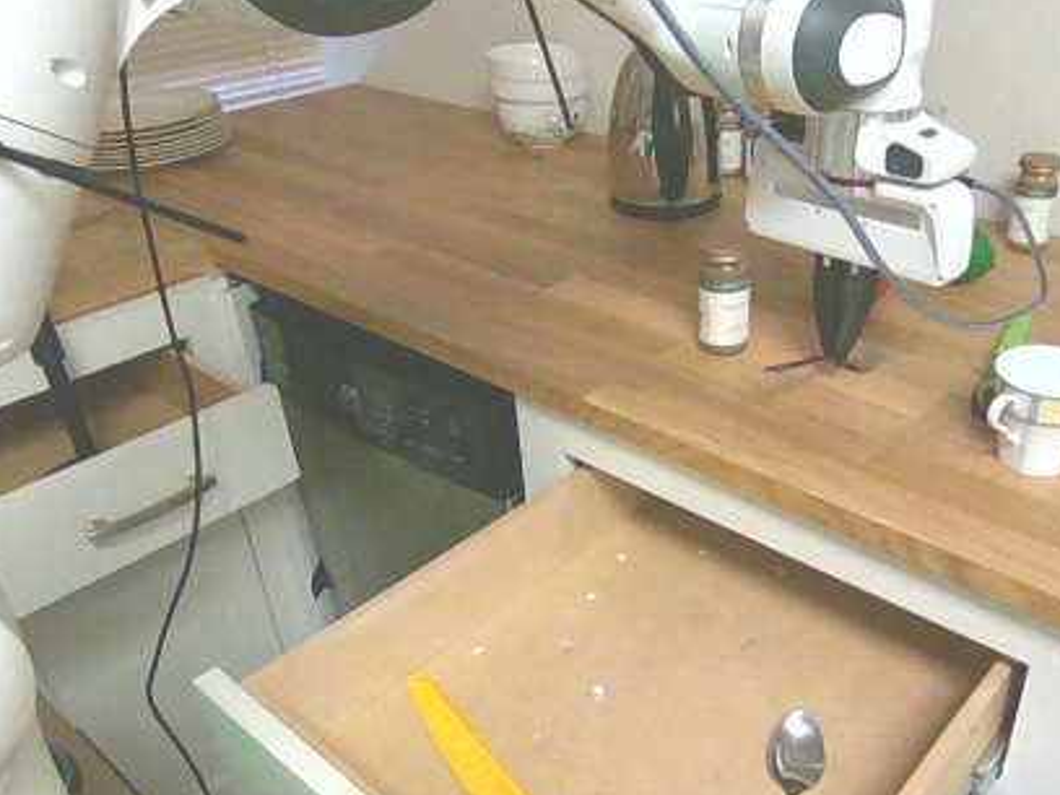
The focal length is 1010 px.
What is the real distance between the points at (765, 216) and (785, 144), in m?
0.06
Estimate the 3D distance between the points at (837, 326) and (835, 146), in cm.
15.9
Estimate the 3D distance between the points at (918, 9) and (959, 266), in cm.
18.5
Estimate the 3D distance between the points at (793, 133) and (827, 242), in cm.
9.3
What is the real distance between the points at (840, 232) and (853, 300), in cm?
5.8
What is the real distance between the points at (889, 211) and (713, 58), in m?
0.18
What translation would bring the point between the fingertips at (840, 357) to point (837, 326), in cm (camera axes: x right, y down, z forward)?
-0.7, -2.4, -2.5
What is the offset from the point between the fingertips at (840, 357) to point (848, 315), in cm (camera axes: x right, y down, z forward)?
0.0, -3.2, -3.6
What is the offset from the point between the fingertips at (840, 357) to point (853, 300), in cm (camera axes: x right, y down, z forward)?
0.2, -4.3, -4.6
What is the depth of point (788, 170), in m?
0.82
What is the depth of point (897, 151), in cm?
73.2
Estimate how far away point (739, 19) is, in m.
0.67
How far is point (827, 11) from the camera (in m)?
0.64
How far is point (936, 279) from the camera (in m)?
0.77
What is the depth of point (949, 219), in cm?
73.7
